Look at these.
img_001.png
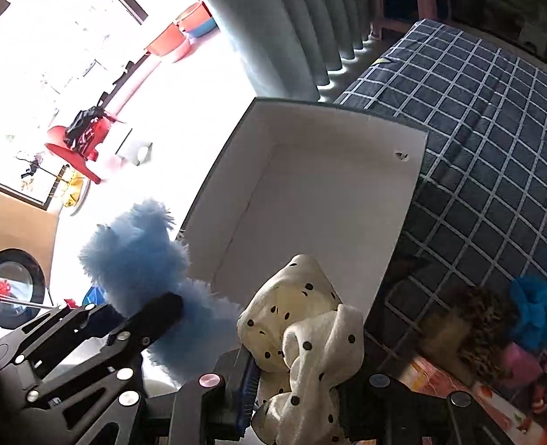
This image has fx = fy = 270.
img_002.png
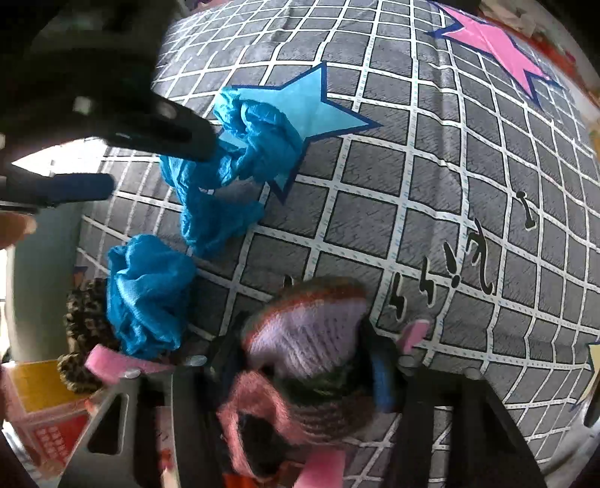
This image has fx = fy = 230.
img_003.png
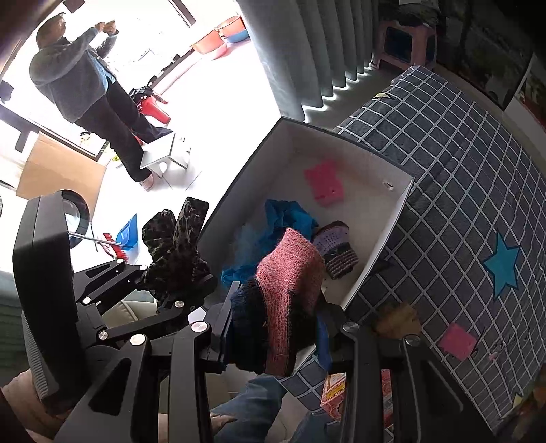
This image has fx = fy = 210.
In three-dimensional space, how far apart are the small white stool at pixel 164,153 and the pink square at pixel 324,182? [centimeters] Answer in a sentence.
The 3D distance between the small white stool at pixel 164,153 and the pink square at pixel 324,182 comes to 107.3cm.
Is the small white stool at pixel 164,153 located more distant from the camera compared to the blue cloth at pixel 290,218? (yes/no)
yes
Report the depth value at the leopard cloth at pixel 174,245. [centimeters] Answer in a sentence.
The range from the camera to the leopard cloth at pixel 174,245 is 14.7cm.
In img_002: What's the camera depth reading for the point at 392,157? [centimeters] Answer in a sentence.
The depth of the point at 392,157 is 13.0cm.
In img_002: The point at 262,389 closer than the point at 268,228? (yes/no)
yes
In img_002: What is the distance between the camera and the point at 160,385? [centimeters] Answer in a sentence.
From the lens, the point at 160,385 is about 6.3cm away.
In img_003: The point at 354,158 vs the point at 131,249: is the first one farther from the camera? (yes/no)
no
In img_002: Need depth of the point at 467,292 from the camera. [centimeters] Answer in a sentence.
The estimated depth of the point at 467,292 from the camera is 11.2cm.
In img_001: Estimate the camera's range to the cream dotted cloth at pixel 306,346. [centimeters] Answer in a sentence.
The cream dotted cloth at pixel 306,346 is at a depth of 7.7cm.
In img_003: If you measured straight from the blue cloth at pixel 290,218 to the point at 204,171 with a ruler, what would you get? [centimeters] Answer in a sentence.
As the crow flies, the blue cloth at pixel 290,218 to the point at 204,171 is 99.0cm.
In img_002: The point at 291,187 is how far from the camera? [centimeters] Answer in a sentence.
Relative to the camera, the point at 291,187 sits at a depth of 14.1cm.
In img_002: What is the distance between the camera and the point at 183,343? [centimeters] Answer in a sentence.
From where the picture was taken, the point at 183,343 is about 14.1cm away.
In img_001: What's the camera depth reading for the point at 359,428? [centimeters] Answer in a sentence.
The estimated depth of the point at 359,428 from the camera is 5.8cm.
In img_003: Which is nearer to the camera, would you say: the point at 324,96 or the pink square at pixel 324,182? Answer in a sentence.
Of the point at 324,96 and the pink square at pixel 324,182, the one in front from the camera's view is the pink square at pixel 324,182.
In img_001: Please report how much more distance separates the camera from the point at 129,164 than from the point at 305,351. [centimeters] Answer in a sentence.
The depth offset of the point at 129,164 relative to the point at 305,351 is 138.2cm.
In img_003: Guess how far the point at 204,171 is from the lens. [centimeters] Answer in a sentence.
The distance between the camera and the point at 204,171 comes out to 111.6cm.
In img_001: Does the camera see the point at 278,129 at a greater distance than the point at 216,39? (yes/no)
no
